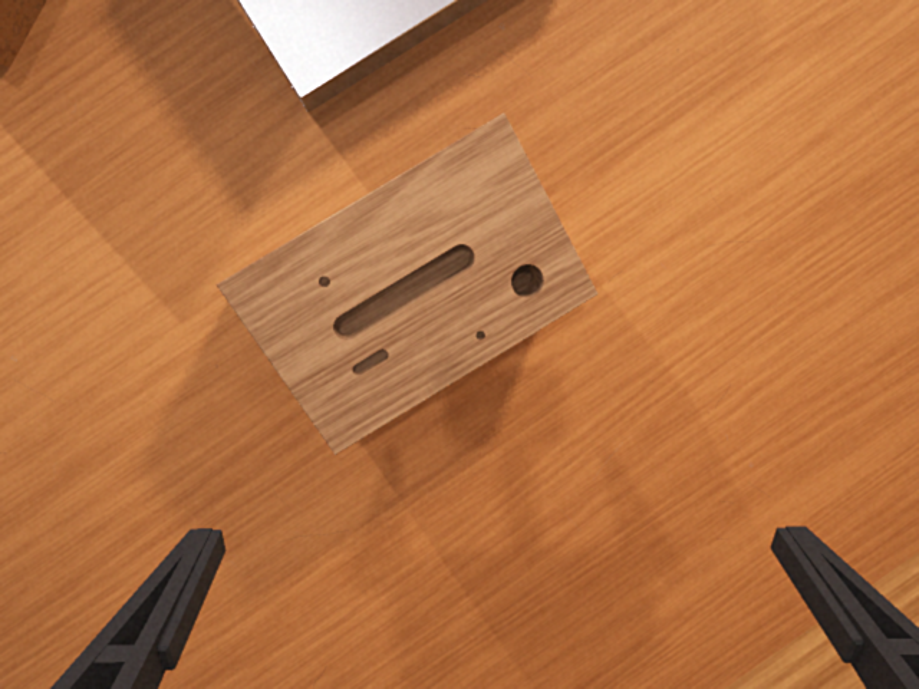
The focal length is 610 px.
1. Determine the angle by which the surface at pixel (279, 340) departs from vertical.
90°
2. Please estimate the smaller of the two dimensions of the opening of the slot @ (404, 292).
0.012 m
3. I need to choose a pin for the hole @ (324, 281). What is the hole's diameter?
0.005 m
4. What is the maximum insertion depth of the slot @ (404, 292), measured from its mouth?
0.014 m
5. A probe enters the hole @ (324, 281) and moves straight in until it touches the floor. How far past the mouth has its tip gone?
0.003 m
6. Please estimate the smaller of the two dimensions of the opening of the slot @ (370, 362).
0.005 m
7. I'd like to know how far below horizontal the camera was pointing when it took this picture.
75°
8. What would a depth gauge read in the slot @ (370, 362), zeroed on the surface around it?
0.006 m
